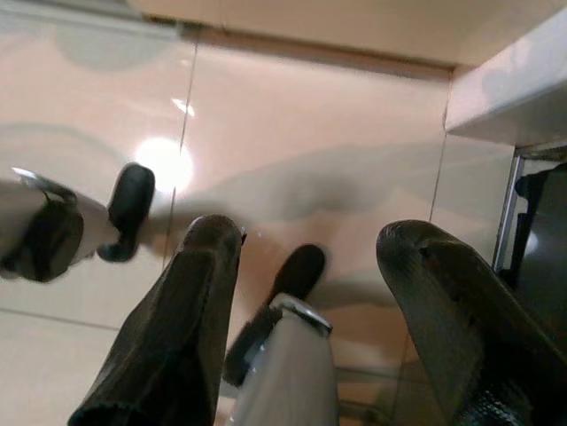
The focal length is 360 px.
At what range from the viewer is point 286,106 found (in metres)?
0.655

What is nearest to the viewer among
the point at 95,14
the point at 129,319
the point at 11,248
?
the point at 129,319

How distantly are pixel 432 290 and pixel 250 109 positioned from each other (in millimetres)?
625

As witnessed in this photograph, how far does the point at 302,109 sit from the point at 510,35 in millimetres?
326

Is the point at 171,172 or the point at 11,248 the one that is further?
the point at 171,172

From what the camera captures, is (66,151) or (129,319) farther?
(66,151)

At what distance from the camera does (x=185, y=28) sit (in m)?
0.648

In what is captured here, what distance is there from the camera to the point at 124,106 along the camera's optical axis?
0.665 meters

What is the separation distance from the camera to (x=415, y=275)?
0.259ft

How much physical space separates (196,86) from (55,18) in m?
0.288

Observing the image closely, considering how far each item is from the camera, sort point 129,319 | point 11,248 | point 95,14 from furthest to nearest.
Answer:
point 95,14
point 11,248
point 129,319

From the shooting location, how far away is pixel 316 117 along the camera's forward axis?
2.151ft

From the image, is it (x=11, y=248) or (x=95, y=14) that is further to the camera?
(x=95, y=14)

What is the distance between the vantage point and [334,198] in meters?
0.667

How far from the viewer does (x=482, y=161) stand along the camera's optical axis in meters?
0.659

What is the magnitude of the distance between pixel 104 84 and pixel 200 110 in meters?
0.187

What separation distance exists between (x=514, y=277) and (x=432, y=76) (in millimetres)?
391

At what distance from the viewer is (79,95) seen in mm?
666

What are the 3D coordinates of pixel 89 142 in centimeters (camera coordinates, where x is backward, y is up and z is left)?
(-67.1, 12.5, 36.5)

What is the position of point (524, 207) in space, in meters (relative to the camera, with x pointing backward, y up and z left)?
(-0.649, 0.003, -0.438)

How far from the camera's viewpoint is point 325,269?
26.66 inches

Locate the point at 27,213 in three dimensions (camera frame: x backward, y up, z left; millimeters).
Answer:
(-329, -4, 238)

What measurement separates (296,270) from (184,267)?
1.953ft
